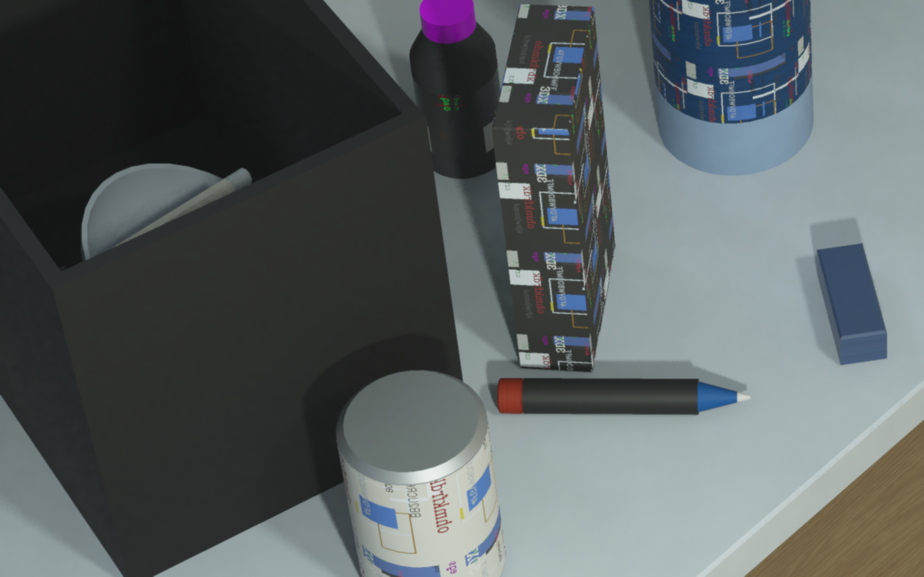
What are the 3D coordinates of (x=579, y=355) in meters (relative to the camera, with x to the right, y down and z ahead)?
(0.062, 0.036, 1.798)

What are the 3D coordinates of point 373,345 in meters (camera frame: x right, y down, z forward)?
(-0.045, 0.029, 1.716)

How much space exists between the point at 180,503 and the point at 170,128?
323 mm

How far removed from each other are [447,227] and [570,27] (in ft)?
0.653

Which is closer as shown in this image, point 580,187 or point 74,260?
point 580,187

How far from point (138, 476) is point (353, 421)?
0.117 meters

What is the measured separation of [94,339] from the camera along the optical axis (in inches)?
63.39

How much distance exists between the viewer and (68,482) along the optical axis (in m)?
1.765

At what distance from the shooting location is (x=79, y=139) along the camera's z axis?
1.934 m

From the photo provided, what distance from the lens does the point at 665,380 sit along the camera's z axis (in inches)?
69.80

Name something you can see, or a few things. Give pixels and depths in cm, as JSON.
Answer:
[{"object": "bottle", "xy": [456, 87], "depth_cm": 186.8}, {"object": "block", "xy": [852, 304], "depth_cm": 179.2}]

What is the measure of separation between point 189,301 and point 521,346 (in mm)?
237

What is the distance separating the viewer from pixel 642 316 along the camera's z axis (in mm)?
1831

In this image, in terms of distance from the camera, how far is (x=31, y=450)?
1.806m

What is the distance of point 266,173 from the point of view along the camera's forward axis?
1.907 meters

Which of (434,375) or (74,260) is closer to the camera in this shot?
(434,375)

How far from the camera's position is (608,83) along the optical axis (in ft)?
6.437
